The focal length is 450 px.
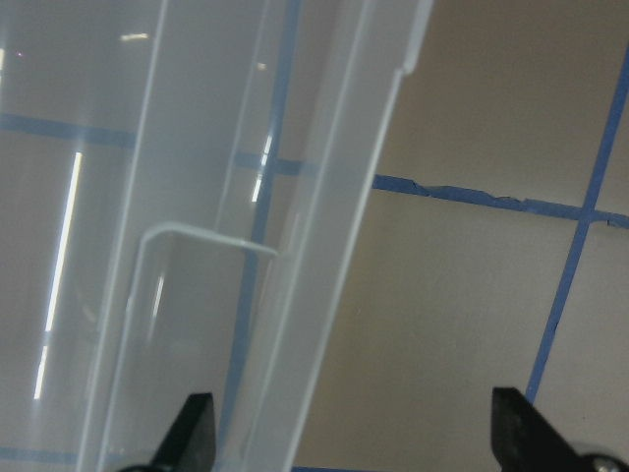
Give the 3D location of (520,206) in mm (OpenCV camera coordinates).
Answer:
(146, -19, 332)

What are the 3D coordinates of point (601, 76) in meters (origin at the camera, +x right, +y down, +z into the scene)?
(0.196, -0.109, 0.315)

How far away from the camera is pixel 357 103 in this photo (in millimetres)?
301

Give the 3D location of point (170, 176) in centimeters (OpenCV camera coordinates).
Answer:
(-9.8, -3.7, 29.8)

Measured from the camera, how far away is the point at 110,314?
0.316m

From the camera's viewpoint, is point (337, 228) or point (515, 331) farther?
point (515, 331)

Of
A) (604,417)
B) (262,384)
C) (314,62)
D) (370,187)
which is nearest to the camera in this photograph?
(314,62)

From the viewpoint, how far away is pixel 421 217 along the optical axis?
0.325m

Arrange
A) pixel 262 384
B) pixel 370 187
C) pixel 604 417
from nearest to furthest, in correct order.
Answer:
pixel 370 187 < pixel 262 384 < pixel 604 417

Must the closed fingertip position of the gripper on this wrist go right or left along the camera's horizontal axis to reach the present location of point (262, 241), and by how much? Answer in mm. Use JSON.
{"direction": "left", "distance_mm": 51}

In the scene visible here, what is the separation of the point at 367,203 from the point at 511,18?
0.505 ft

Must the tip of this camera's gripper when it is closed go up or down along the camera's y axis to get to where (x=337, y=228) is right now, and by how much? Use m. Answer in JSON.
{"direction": "up", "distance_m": 0.063}

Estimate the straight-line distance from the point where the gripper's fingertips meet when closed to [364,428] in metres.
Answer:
0.226

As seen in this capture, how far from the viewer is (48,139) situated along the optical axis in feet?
0.930

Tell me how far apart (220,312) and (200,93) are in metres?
0.150

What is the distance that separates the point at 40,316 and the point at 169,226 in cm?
10.9

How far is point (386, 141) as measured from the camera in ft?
1.015

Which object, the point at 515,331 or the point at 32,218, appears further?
the point at 515,331

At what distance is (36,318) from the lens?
12.20 inches

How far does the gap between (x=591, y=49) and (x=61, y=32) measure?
343 mm

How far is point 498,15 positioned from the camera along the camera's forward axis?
29.7 cm

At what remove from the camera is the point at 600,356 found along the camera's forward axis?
37.1 centimetres

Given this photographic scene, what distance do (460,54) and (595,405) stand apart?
311 millimetres

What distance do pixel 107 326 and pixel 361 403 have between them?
0.197m

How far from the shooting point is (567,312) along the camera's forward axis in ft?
1.174

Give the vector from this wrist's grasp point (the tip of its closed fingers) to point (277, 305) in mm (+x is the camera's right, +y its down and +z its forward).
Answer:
(-42, -8, 170)
